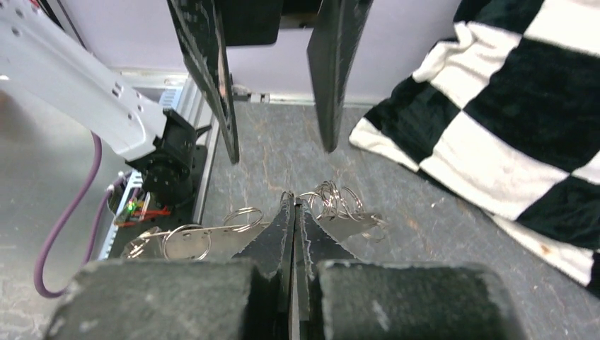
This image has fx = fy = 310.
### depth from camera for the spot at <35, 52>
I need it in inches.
About 10.1 inches.

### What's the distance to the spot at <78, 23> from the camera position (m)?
About 0.579 metres.

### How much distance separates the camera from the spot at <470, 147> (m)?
About 0.461 metres.

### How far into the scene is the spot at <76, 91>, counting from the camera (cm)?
About 29.3 centimetres.

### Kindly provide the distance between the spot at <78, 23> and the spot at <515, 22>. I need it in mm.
About 734 millimetres.

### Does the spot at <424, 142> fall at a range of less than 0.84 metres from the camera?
Yes.

